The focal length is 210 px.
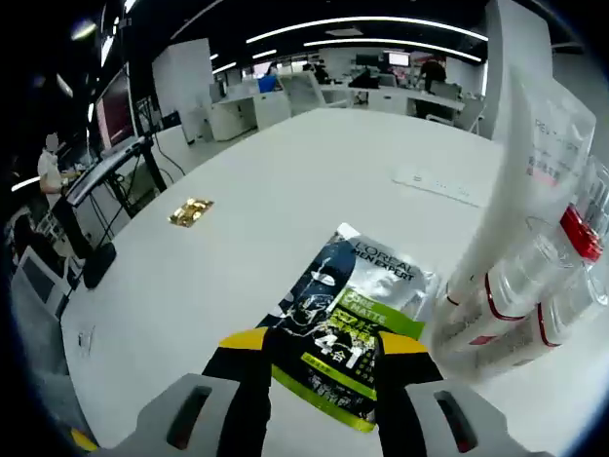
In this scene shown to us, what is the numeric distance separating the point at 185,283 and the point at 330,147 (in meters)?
0.372

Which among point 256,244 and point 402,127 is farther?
point 402,127

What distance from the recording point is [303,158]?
38.5 cm

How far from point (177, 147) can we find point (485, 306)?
201.5cm

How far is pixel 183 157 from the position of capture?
5.120ft

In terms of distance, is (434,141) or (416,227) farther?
(434,141)

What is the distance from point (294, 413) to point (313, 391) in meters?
0.023

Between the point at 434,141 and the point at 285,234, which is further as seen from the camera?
the point at 434,141

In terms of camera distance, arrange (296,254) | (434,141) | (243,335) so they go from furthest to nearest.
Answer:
(434,141)
(296,254)
(243,335)

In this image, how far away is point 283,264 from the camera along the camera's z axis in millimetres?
200

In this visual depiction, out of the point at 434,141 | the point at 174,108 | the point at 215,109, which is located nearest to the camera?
the point at 434,141

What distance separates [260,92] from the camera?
227.4 centimetres

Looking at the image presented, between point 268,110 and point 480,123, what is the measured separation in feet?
8.641

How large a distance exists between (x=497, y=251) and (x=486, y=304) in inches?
1.08

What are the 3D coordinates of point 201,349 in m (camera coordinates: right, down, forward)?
(-0.092, 0.102, 0.139)

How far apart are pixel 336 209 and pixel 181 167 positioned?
1.834 m

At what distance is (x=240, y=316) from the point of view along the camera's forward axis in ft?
0.532

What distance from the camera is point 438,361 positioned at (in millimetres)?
105

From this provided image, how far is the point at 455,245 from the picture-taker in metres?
0.186

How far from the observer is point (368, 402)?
94 millimetres

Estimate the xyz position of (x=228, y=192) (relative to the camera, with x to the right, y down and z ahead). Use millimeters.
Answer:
(-127, -61, 324)

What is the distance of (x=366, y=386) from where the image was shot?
0.342ft

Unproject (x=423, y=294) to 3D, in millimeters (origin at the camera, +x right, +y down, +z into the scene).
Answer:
(101, 56, 148)
